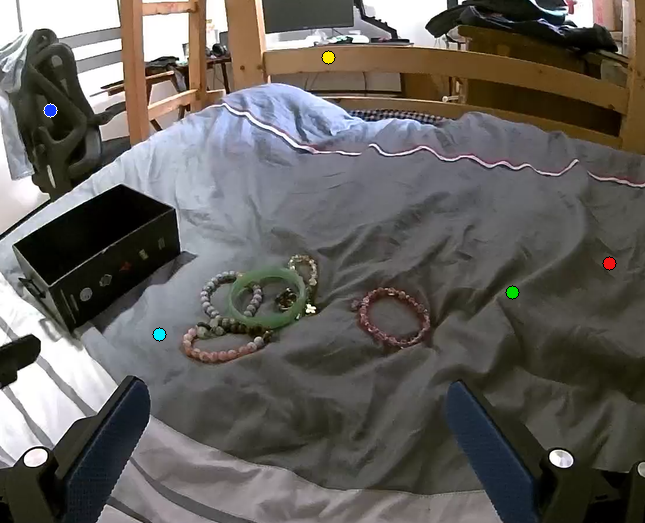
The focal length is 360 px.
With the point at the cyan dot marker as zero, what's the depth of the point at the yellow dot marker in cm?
55 cm
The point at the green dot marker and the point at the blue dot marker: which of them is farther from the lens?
The point at the blue dot marker
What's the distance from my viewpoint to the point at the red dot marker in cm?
30 cm
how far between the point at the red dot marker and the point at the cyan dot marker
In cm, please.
46 cm
